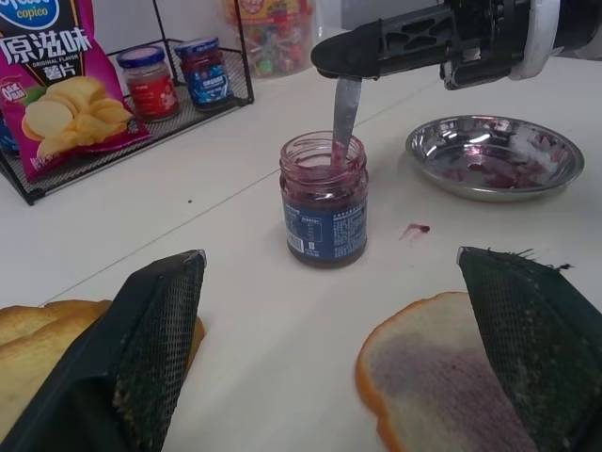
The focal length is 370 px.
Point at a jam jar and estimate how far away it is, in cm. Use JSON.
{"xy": [324, 195], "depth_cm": 21.5}
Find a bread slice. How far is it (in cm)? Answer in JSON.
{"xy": [425, 377], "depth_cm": 17.6}
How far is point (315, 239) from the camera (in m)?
0.235
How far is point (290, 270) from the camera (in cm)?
25.7
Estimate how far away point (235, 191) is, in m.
0.339
